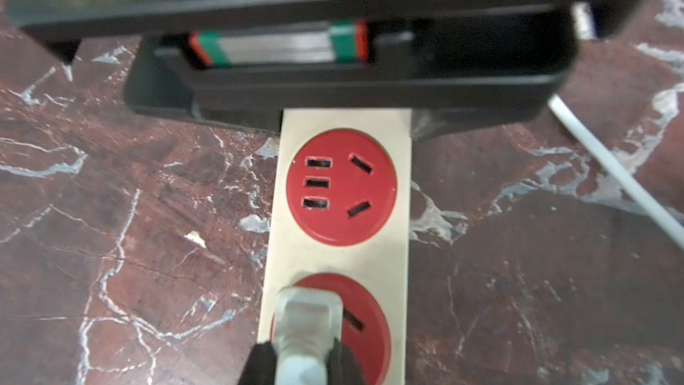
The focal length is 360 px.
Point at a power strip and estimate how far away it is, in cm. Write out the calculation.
Location: (375, 262)
Edges: (265, 267), (407, 271)
Apparent span = √((407 − 265)² + (271 − 267)²) = 142 px
True span ≈ 4.5 cm
Depth = focal length × true span / apparent span = 360 × 4.5 / 142 = 11.4 cm
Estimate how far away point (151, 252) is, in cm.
15.5
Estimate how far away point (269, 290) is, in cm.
11.6
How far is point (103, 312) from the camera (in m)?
0.151
